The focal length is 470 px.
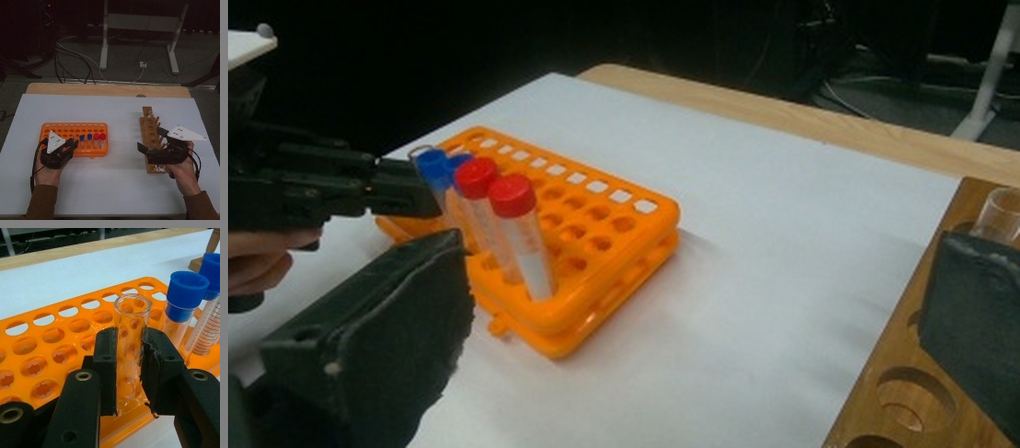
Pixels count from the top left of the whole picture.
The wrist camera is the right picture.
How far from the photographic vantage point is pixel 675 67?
5.506ft

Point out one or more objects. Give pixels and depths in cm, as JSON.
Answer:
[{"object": "wooden rack", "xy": [931, 391], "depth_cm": 14.7}]

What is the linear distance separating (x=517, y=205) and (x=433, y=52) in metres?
1.067

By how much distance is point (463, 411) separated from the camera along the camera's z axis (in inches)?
10.47

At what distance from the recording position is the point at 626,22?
1.607 m

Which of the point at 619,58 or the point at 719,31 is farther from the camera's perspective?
the point at 619,58

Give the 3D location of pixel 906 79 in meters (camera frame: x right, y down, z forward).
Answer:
(0.942, -0.482, 1.495)

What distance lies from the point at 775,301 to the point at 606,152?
24.0 cm

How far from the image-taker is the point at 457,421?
26.1 centimetres

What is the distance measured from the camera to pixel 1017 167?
37.8 cm

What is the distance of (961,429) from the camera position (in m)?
0.134

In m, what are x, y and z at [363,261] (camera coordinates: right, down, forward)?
(-0.212, 0.030, 0.387)

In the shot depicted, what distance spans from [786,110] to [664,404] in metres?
0.384

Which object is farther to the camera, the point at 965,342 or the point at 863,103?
the point at 863,103

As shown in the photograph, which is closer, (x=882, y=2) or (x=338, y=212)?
(x=338, y=212)

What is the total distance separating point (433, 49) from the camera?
1.114m

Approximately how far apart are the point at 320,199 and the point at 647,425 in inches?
8.04

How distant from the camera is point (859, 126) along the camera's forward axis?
465mm
